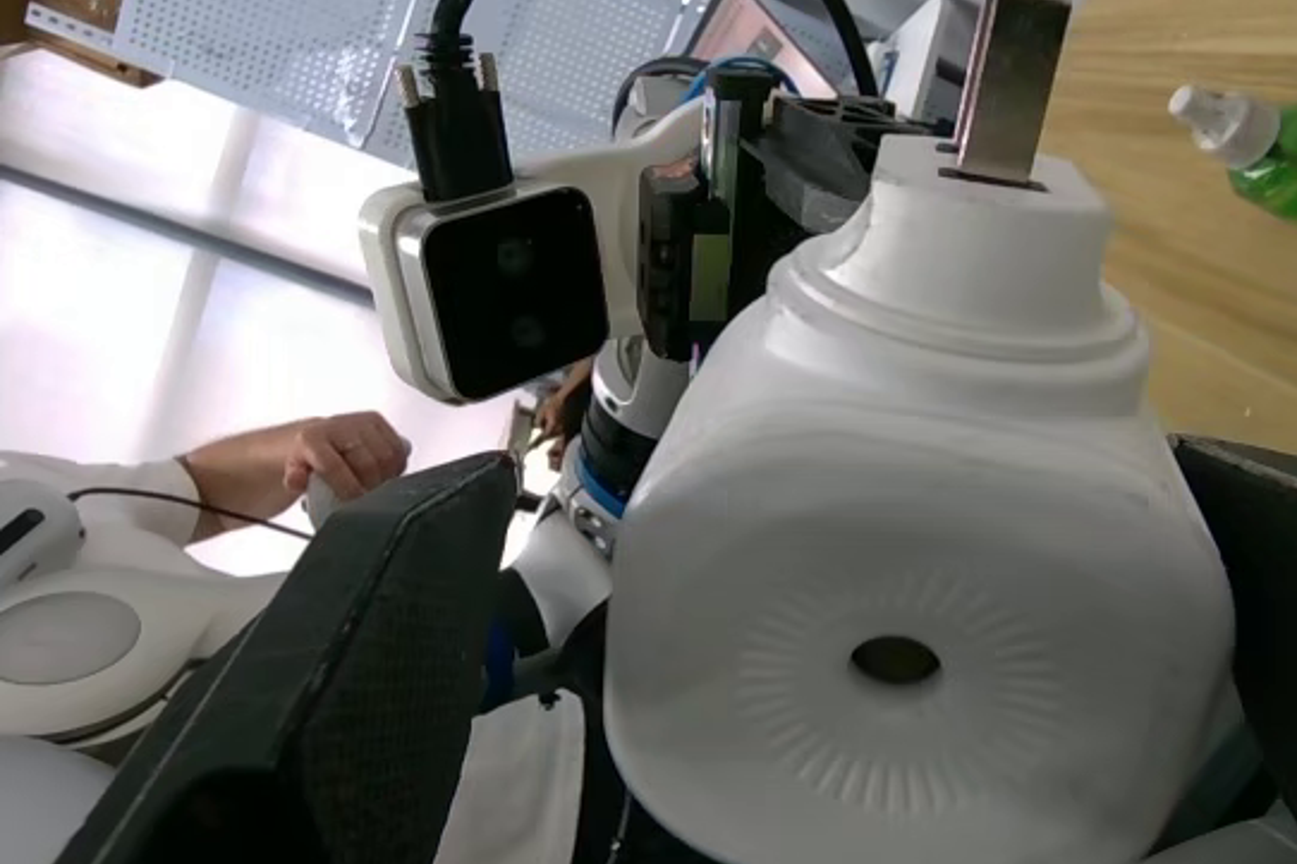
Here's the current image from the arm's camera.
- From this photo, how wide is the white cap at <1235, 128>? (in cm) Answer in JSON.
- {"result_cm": 2.5}
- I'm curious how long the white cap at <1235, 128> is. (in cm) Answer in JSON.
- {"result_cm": 4.4}
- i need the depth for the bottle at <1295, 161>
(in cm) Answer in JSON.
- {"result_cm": 37.4}
